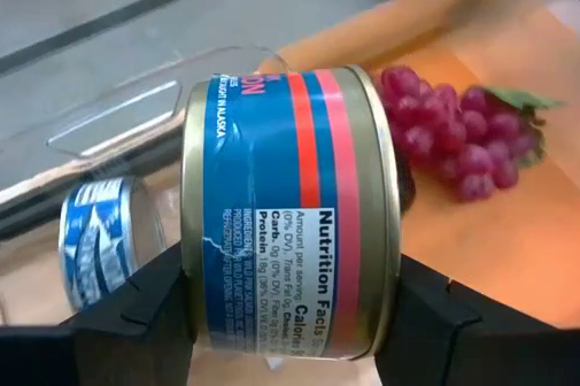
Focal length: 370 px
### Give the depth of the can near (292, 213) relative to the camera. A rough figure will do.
0.07 meters

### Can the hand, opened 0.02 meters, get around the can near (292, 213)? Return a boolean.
False

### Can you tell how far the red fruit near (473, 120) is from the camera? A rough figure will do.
0.22 meters

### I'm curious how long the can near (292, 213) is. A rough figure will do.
0.07 meters

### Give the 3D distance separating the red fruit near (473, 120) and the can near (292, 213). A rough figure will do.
0.20 meters

